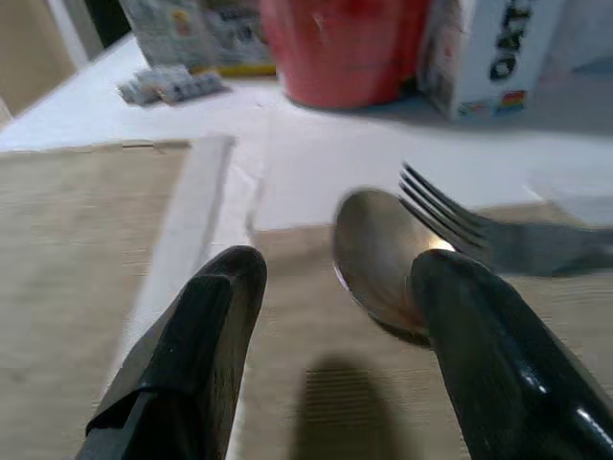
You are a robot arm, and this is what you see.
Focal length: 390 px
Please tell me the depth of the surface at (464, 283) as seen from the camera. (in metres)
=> ~0.079 m
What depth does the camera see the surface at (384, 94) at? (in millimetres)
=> ~233 mm
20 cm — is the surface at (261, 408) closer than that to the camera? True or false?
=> True
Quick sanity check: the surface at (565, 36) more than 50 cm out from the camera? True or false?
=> False
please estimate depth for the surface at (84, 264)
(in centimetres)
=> ~15.2 cm
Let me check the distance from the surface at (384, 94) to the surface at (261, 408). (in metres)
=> ~0.195 m
